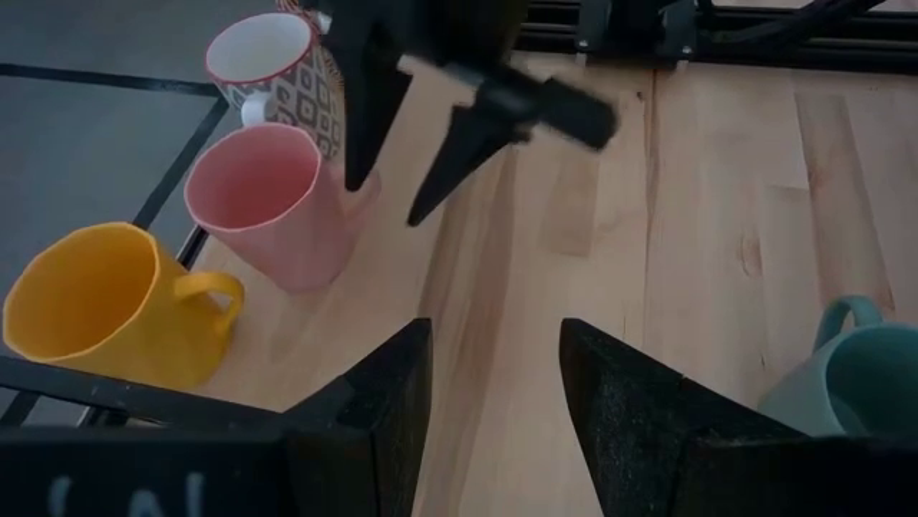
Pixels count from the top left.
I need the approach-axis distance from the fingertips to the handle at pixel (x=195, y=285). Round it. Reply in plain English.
The forward distance from the fingertips along the approach axis to the handle at pixel (x=195, y=285) is 0.16 m.

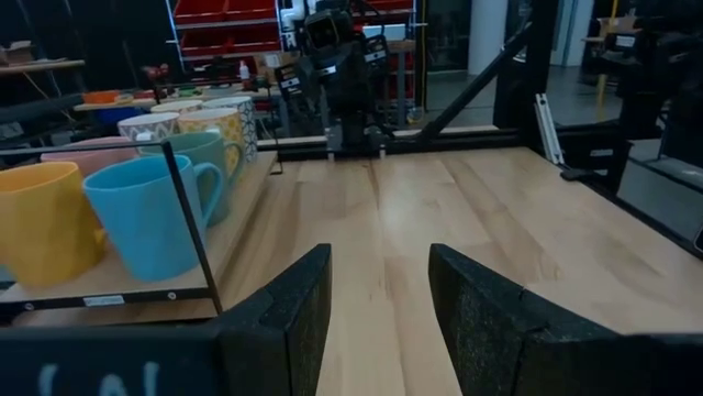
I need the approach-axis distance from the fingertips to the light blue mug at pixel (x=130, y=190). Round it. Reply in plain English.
The forward distance from the fingertips along the approach axis to the light blue mug at pixel (x=130, y=190) is 0.17 m.

